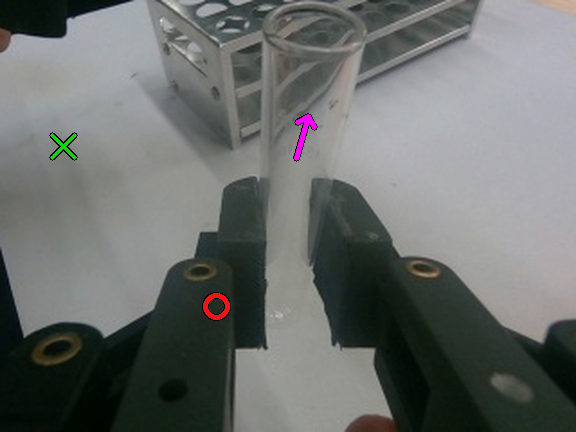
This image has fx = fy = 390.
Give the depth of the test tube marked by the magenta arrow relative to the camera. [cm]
About 6.9 centimeters.
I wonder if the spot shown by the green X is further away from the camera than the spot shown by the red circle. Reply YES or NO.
YES.
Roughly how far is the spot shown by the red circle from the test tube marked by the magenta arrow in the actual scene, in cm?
About 3.6 centimeters.
